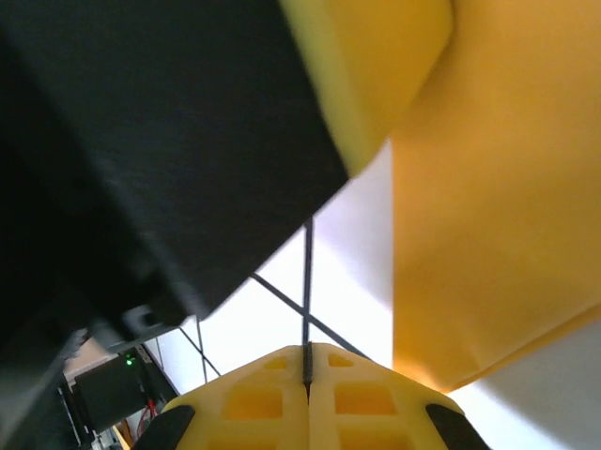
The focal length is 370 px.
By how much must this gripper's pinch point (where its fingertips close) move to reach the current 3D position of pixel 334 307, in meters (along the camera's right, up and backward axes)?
(0.009, 0.008, -0.030)

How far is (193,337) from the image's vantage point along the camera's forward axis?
254mm

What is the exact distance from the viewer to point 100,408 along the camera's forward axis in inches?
14.05

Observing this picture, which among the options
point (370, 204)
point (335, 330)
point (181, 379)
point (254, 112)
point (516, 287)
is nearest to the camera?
point (254, 112)

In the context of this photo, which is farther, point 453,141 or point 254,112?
point 453,141

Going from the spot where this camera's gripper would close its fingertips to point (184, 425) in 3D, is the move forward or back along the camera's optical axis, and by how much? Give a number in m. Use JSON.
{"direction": "back", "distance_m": 0.035}

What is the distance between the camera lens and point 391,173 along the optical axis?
9.0 cm

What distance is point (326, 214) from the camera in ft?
0.369

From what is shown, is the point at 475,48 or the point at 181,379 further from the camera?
the point at 181,379

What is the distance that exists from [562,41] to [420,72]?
0.022 meters

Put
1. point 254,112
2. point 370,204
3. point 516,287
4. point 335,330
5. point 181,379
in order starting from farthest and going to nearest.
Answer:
point 181,379
point 335,330
point 370,204
point 516,287
point 254,112

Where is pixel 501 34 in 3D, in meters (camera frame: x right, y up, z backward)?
(0.035, 0.034, -0.064)

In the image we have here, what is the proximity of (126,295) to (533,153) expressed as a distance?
76 mm

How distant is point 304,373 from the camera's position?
74mm

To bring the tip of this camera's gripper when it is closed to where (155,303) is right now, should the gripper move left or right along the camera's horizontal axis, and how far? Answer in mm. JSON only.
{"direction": "left", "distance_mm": 27}

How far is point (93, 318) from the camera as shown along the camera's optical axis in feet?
0.208

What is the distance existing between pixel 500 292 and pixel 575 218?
0.021 meters

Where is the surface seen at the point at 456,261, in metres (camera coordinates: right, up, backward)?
(0.035, -0.007, -0.083)

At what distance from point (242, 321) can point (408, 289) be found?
0.354 ft

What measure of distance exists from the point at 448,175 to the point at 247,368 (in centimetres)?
5.9

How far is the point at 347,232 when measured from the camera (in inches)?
4.25

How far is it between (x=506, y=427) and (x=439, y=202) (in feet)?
0.182

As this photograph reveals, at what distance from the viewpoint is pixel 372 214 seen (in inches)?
3.89

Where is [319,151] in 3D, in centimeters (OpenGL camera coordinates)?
(0.3, 1.1, -5.3)

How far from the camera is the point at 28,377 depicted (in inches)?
2.13

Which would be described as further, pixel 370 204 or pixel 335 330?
pixel 335 330

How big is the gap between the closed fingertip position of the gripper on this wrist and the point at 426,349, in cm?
3.2
